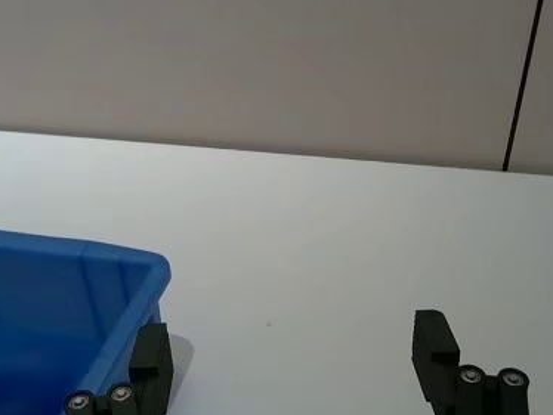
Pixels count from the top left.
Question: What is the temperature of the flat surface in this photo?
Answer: The temperature of the surface cannot be determined from the photo.

Question: please estimate depth for pixel [155, 223]
Answer: 471mm

Question: How much distance separates the camera from pixel [67, 27]?
Answer: 538mm

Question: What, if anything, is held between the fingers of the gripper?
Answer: Nothing is held.

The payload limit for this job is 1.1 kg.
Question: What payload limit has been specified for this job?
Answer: The specified payload limit is 1.1 kg.

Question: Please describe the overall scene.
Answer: A blue bin, only partly in view, stands at the left on a plain white surface. Two black gripper fingers are spread apart at the bottom of the view, and the surface between them is almost empty. Behind the surface is a greyish-beige backdrop with a dark line at the upper right.

